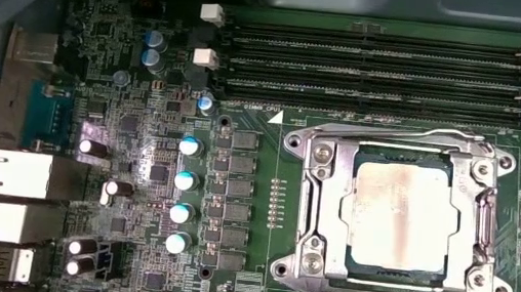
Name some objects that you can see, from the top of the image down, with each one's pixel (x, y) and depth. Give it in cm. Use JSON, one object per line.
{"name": "blue-topped capacitor", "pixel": [154, 39], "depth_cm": 18.2}
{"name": "blue-topped capacitor", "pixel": [151, 58], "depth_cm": 18.1}
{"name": "black RAM slot", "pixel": [364, 82], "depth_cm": 18.4}
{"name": "black RAM slot", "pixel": [252, 92], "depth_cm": 18.4}
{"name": "blue-topped capacitor", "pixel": [206, 103], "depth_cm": 17.8}
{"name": "blue-topped capacitor", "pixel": [189, 146], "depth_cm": 17.4}
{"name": "black cylindrical capacitor", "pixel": [88, 147], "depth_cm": 17.2}
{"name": "blue-topped capacitor", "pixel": [187, 180], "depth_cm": 17.2}
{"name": "black cylindrical capacitor", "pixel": [113, 188], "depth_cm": 16.9}
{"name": "blue-topped capacitor", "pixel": [179, 213], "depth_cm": 17.1}
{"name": "black cylindrical capacitor", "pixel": [86, 245], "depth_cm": 16.9}
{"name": "black cylindrical capacitor", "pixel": [76, 266], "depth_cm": 16.4}

